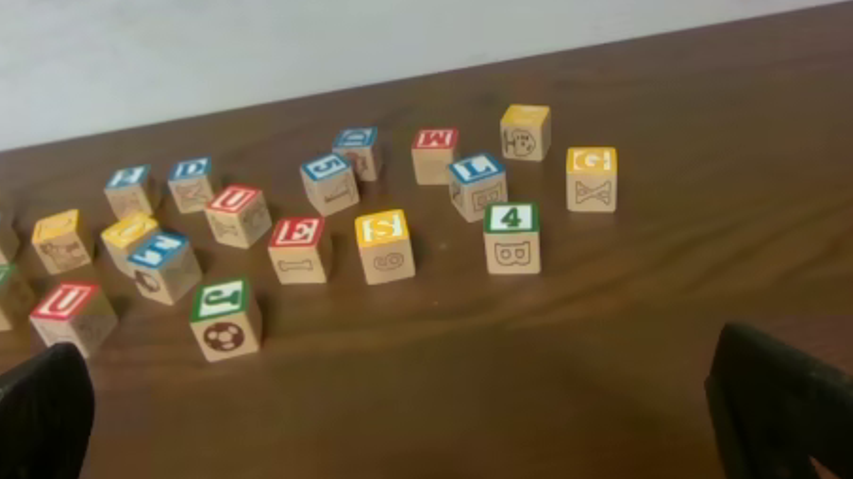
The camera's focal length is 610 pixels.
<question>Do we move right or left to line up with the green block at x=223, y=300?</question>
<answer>It's left for the green block at x=223, y=300.</answer>
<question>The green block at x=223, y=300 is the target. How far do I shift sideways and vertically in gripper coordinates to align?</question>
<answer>Aligning the claw with the green block at x=223, y=300 in gripper coordinates takes 8.9 cm left and 13.1 cm down.</answer>
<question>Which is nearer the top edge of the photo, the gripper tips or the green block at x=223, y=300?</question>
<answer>The green block at x=223, y=300 is closer to the top edge than the gripper tips.</answer>
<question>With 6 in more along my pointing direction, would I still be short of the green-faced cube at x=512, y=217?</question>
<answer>Yes.</answer>
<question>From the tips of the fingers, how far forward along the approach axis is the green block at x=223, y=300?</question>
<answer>Something like 19.9 cm.</answer>
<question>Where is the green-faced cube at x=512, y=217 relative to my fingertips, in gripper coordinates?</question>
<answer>Move the gripper 7.0 cm right, 9.9 cm down and 23.5 cm forward.</answer>
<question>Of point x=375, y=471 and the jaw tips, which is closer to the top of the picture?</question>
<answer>The jaw tips are nearer the top of the picture than point x=375, y=471.</answer>
